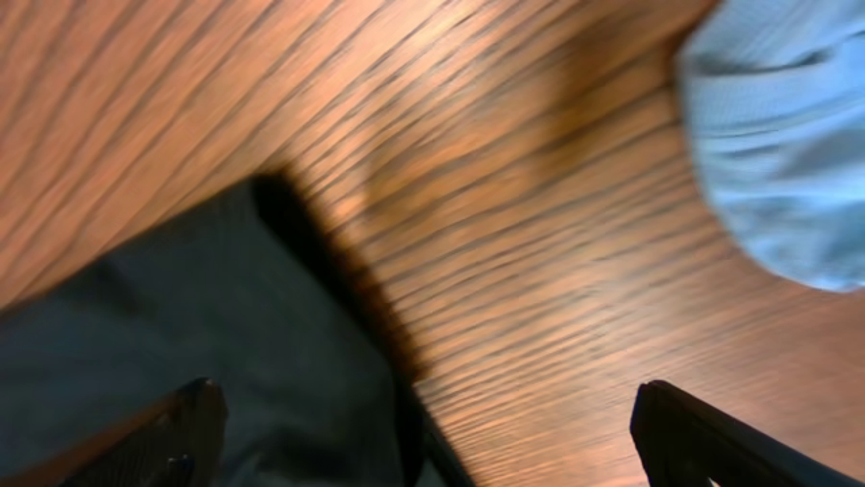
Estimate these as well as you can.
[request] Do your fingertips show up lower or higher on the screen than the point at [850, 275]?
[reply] lower
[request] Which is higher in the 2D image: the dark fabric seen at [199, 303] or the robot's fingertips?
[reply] the dark fabric seen at [199, 303]
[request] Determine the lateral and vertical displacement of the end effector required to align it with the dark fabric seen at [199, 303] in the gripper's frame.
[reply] 97 mm to the left, then 29 mm down
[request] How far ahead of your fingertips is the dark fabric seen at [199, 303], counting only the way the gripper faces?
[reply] 83 mm
